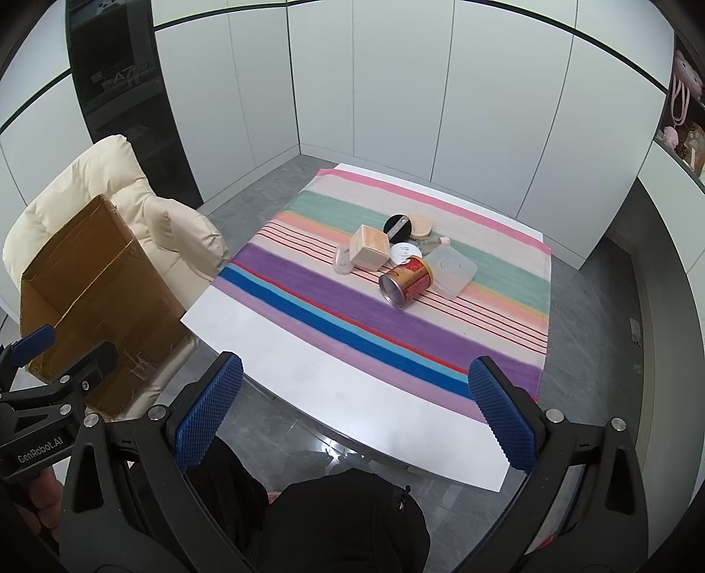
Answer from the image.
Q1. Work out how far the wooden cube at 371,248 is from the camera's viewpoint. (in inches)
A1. About 16.0 inches.

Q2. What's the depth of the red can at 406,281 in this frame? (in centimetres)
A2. That's 37.2 centimetres.

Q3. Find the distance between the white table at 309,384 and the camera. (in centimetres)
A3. 33.4 centimetres, roughly.

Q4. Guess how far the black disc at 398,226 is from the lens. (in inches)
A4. I'd say 18.9 inches.

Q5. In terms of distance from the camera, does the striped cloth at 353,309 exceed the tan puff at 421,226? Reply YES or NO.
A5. NO

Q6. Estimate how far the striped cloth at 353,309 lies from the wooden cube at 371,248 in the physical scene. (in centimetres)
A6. 9.5 centimetres

